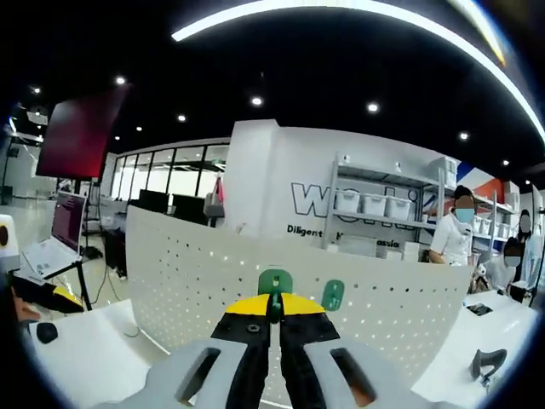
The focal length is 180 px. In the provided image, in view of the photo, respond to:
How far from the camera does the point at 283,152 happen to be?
2.776 metres

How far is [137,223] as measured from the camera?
0.319 meters

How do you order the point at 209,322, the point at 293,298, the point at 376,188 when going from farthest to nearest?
the point at 376,188
the point at 209,322
the point at 293,298

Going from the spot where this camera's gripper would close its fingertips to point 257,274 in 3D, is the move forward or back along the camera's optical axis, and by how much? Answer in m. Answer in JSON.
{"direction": "forward", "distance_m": 0.105}

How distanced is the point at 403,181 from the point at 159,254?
8.727 feet

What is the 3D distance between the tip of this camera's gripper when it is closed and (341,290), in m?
0.112

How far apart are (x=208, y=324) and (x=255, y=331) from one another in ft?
0.868

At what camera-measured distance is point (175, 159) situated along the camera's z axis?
405.7cm

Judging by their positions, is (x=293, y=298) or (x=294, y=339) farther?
(x=293, y=298)

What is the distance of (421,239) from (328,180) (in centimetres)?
175.5

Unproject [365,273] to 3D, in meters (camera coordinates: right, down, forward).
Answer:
(0.112, 0.077, 0.193)

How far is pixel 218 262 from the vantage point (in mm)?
250

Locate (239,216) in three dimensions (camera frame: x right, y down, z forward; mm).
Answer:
(-515, 69, 2599)

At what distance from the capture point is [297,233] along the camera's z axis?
2.625 m

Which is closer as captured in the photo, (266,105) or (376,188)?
(376,188)

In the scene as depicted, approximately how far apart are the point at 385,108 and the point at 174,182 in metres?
4.741

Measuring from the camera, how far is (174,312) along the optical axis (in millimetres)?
281

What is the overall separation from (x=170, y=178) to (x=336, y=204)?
4.060 m

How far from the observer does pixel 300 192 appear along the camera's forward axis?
265.9 centimetres

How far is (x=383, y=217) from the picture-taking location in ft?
5.825

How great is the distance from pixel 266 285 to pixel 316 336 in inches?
2.62

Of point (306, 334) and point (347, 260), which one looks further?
point (347, 260)

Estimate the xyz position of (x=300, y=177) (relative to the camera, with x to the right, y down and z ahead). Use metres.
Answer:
(0.378, -0.506, 2.671)

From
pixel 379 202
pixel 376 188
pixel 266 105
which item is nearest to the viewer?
pixel 379 202

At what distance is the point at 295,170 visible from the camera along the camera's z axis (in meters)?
2.700

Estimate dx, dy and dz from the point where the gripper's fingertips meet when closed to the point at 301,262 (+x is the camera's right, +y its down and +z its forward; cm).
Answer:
(2.2, 0.9, 8.9)

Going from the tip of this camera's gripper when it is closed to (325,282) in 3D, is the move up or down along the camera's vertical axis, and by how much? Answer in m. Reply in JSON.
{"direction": "down", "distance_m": 0.034}
